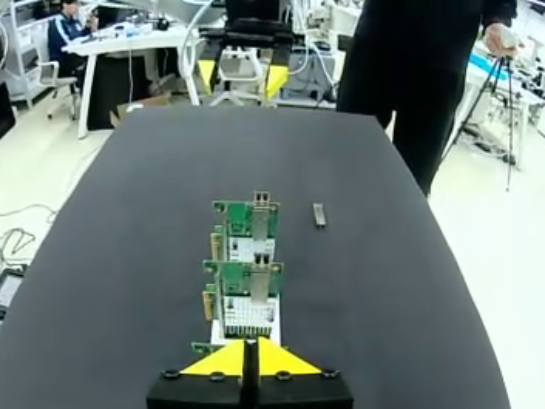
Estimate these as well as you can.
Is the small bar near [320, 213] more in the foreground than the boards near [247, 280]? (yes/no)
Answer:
no
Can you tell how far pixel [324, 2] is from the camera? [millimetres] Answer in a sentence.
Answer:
In camera coordinates, pixel [324, 2] has a depth of 4863 millimetres.
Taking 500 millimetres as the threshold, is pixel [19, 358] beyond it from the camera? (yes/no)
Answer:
no
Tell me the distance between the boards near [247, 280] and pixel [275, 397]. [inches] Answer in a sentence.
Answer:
The distance from the boards near [247, 280] to pixel [275, 397] is 4.5 inches.
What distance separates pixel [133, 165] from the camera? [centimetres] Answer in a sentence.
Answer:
The camera is separated from pixel [133, 165] by 61.6 centimetres.
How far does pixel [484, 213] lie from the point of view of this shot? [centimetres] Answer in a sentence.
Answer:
From the lens, pixel [484, 213] is about 184.8 centimetres away.
